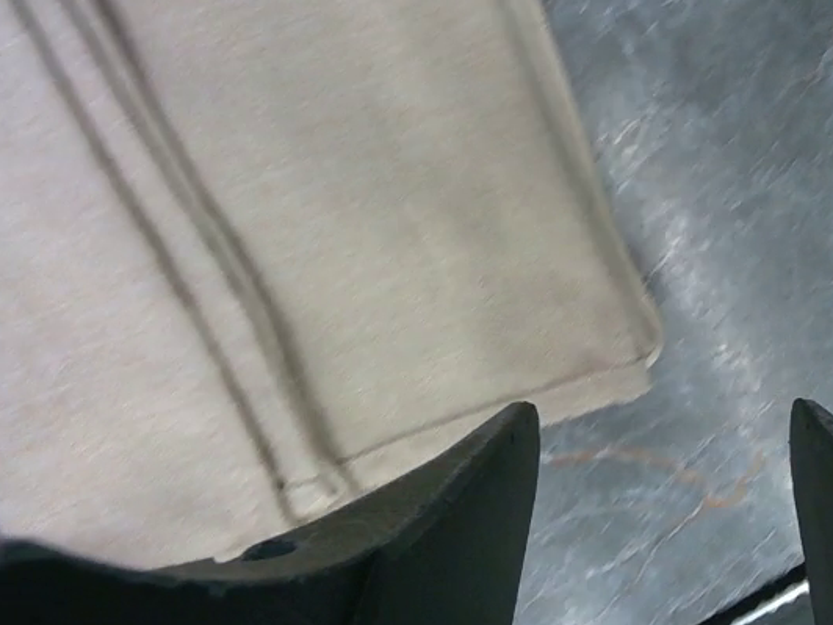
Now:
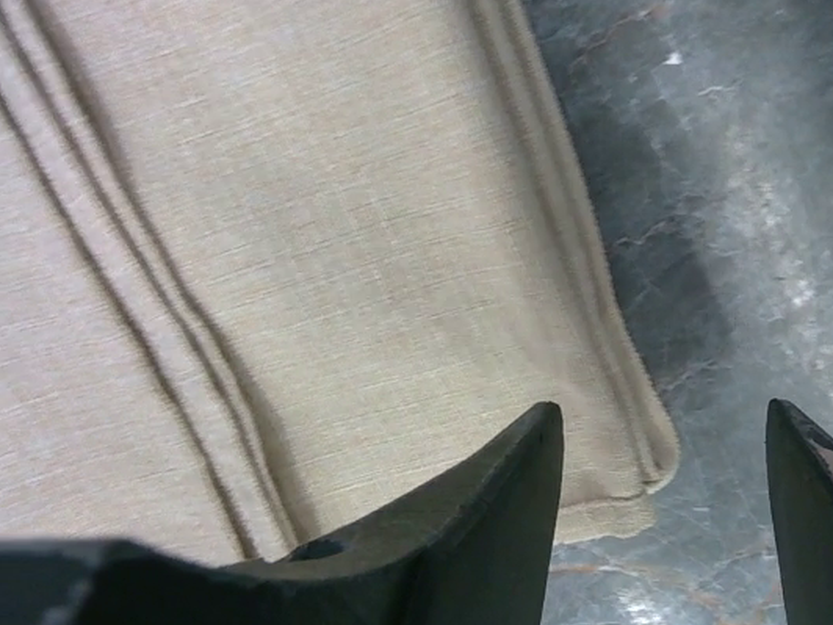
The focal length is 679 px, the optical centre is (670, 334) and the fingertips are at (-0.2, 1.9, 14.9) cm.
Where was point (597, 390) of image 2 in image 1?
[594, 268]
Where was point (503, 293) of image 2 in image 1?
[505, 182]
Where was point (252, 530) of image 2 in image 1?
[270, 431]
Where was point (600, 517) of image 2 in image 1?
[603, 385]
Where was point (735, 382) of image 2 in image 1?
[707, 264]
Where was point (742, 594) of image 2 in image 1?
[724, 470]
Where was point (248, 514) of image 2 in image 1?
[265, 414]
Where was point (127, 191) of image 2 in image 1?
[145, 91]
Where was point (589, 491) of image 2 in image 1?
[592, 364]
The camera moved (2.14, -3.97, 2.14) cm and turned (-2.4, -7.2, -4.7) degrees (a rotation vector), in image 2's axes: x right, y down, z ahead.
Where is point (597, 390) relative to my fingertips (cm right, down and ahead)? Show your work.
Same point in image 1: (594, 268)
Lens distortion: small
Without the rotation = (594, 268) rotated by (2.4, 7.2, 4.7) degrees = (686, 237)
Parallax in y = 237 - 390 = -153 px
Pixels from centre = 237 - 334 = -97 px
Depth = (focal length * move down - pixels from centre * move ahead) / parallax = (679 * (-3.97) - (-97) * 2.14) / (-153) = (-2695.63 - (-207.58)) / (-153) = -2488.05 / (-153) = 16.3 cm
Right of the camera = (x - centre x) * depth / focal length = (597 - 670) * 16.3 / 679 = -1.8 cm
Down from the camera = (y - centre y) * depth / focal length = (390 - 334) * 16.3 / 679 = 1.3 cm
From the fingertips = (right, down, depth) - fingertips = (-1.8, 1.3, 16.3) - (-0.2, 1.9, 14.9) = (-1.6, -0.6, 1.4) cm
Would closing now pinch that exact spot? maybe
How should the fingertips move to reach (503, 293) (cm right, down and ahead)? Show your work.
Same point in image 1: (505, 182)
Lens distortion: small
Without the rotation = (505, 182) rotated by (2.4, 7.2, 4.7) degrees = (606, 146)
Parallax in y = 146 - 293 = -147 px
Pixels from centre = 146 - 334 = -188 px
Depth = (focal length * move down - pixels from centre * move ahead) / parallax = (679 * (-3.97) - (-188) * 2.14) / (-147) = (-2695.63 - (-402.32)) / (-147) = -2293.31 / (-147) = 15.6 cm
Right of the camera = (x - centre x) * depth / focal length = (503 - 670) * 15.6 / 679 = -3.8 cm
Down from the camera = (y - centre y) * depth / focal length = (293 - 334) * 15.6 / 679 = -0.9 cm
From the fingertips = (right, down, depth) - fingertips = (-3.8, -0.9, 15.6) - (-0.2, 1.9, 14.9) = (-3.6, -2.8, 0.7) cm
Would closing now pinch that exact spot? no
